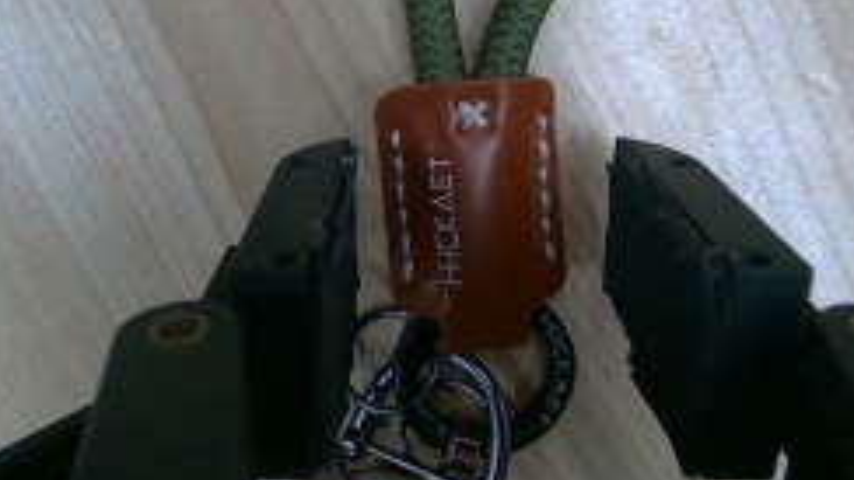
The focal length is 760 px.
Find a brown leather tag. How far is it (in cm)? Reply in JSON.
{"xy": [467, 166], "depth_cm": 10.4}
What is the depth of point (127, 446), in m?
0.055
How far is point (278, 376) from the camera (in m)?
0.072
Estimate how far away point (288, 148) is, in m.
0.117
